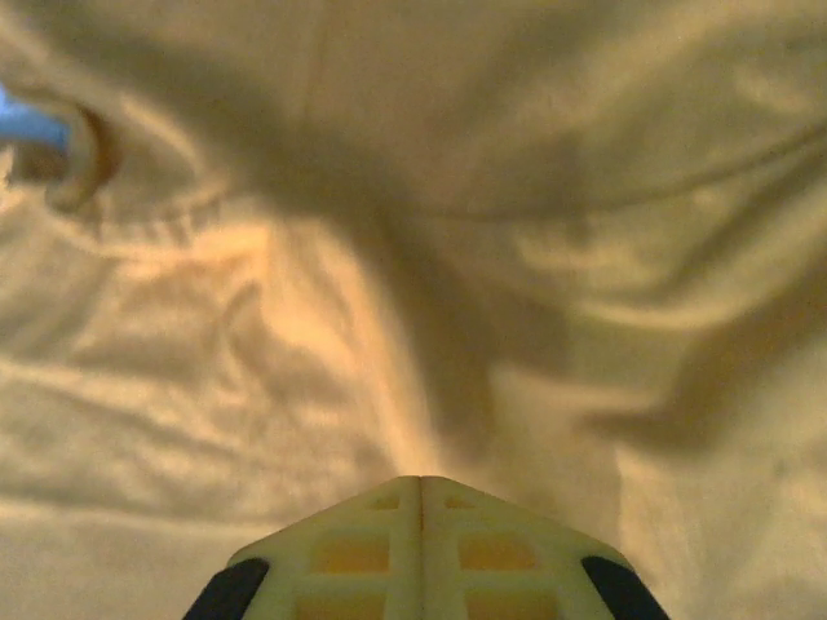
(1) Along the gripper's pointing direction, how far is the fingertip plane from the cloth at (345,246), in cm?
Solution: 4.6 centimetres
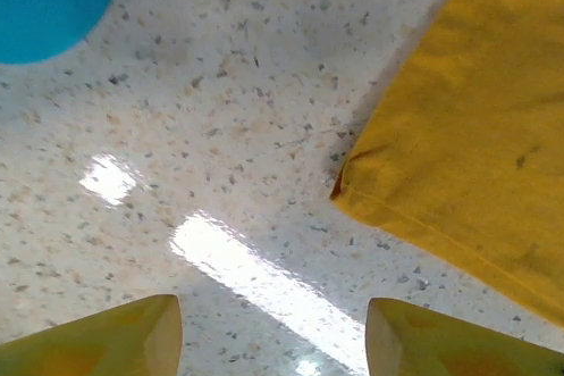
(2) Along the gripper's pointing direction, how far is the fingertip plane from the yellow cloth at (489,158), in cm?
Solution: 6.7 centimetres
